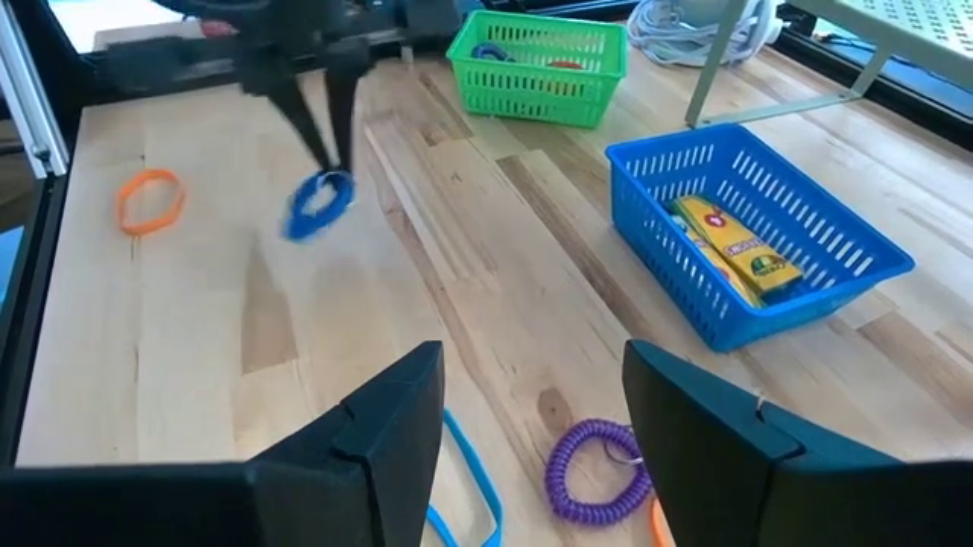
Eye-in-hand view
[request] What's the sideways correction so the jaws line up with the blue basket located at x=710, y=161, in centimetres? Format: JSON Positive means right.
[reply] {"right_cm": 14.7}
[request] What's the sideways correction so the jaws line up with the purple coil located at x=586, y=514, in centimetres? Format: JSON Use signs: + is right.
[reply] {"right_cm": 2.9}
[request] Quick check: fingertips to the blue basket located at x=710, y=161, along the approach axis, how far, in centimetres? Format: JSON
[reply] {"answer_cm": 27.5}
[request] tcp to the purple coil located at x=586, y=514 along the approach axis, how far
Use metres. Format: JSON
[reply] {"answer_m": 0.071}
